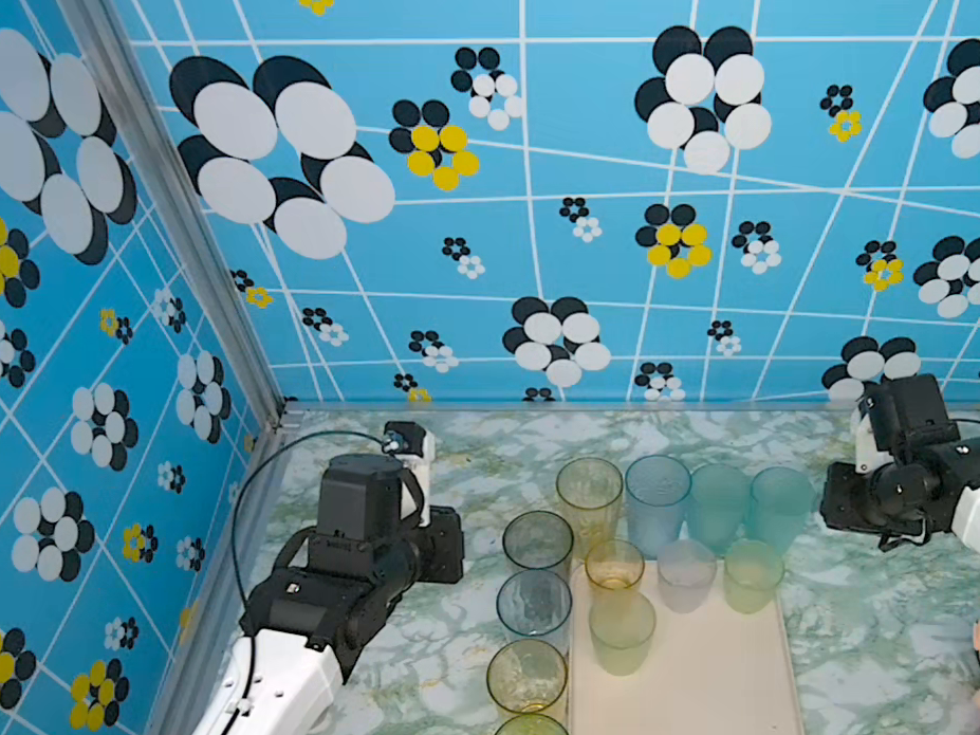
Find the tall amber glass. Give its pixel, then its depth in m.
(591, 507), 0.933 m
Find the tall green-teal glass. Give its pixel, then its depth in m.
(772, 514), 0.990 m
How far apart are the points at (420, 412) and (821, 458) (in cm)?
62.7
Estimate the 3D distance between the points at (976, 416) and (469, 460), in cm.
79.5
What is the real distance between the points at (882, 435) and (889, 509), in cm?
7.2
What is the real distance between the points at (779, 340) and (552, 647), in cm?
62.2
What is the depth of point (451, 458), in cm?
116.8
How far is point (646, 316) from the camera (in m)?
1.152
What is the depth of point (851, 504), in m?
0.795
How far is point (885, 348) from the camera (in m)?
1.188
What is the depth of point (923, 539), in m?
0.707
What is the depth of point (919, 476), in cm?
63.1
